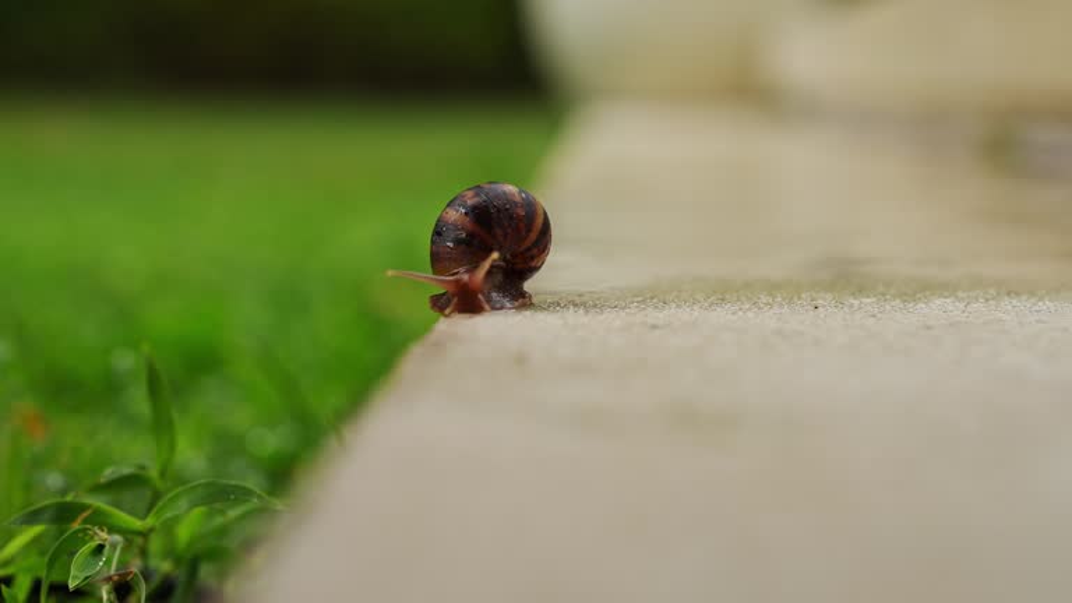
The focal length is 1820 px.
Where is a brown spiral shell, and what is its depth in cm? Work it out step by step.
Location: (486, 250)
Endpoints: (436, 310), (531, 193)
Apparent size = √((531 - 436)² + (310 - 193)²) = 151 px
True size ≈ 3.9 cm
Depth = focal length × true size / apparent size = 1820 × 3.9 / 151 = 47.0 cm
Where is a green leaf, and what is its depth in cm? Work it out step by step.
Location: (78, 515)
Endpoints: (11, 518), (140, 519)
Apparent size = √((140 - 11)² + (519 - 518)²) = 129 px
True size ≈ 2.9 cm
Depth = focal length × true size / apparent size = 1820 × 2.9 / 129 = 40.9 cm
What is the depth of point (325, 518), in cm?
31.8
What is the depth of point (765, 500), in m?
0.320
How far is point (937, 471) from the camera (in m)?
0.328
